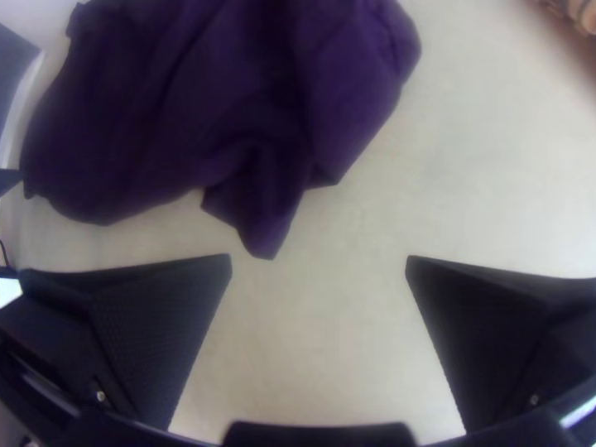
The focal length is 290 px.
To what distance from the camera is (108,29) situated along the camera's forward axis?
0.235 meters

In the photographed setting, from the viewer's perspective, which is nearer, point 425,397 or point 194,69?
point 425,397

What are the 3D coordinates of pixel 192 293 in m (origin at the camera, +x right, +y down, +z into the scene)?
(-0.033, 0.022, 0.083)

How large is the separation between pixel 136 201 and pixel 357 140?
6.19 inches

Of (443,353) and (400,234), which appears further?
(400,234)

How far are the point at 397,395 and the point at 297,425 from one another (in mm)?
68

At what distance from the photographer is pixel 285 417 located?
0.156 meters

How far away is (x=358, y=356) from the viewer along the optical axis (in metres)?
0.147

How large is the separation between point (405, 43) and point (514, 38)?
0.365 ft

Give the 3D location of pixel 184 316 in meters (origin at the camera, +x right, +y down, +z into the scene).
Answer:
(-0.035, 0.029, 0.079)

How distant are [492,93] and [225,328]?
22.7cm

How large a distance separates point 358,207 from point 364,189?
0.011 m

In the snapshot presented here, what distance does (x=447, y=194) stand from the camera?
0.140 m

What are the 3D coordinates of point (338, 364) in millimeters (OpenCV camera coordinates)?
(22, 83, 150)

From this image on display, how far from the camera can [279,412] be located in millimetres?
158

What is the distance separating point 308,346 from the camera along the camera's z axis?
0.513 feet

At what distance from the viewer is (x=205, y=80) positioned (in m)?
0.152

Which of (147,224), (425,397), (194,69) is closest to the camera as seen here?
(425,397)

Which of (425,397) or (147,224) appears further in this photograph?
(147,224)

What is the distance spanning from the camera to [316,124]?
124 mm

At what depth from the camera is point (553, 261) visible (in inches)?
4.53

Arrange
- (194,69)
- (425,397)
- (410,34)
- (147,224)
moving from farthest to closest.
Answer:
1. (147,224)
2. (194,69)
3. (425,397)
4. (410,34)

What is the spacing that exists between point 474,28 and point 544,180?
119 mm
